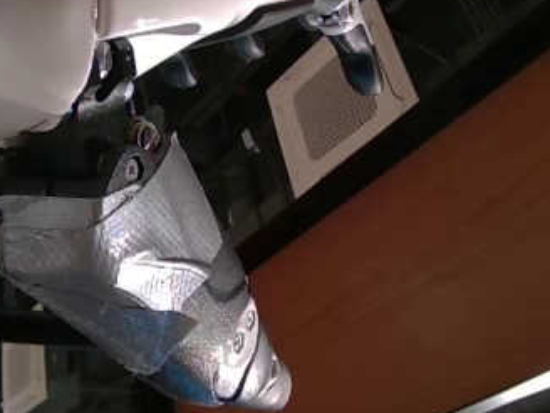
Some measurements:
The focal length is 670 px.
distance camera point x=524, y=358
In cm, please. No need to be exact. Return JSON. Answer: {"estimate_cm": 59}
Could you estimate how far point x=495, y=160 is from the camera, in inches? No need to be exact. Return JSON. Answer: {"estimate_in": 25}
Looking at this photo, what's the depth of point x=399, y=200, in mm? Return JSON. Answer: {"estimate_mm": 717}
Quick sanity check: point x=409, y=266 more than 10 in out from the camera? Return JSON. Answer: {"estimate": true}
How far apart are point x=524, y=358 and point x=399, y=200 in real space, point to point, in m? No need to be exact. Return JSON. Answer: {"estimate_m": 0.21}
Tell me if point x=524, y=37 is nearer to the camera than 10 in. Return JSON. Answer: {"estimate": false}
